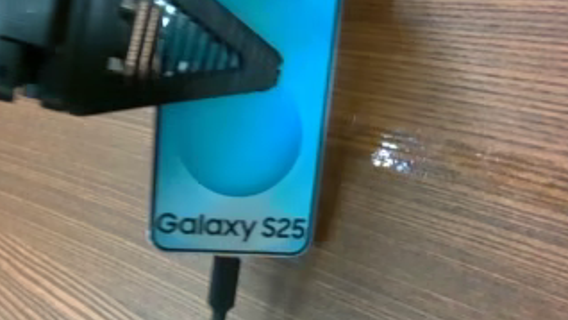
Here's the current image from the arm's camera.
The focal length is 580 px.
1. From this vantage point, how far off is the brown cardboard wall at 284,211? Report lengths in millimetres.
not found
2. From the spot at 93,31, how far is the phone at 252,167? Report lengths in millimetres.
79 millimetres
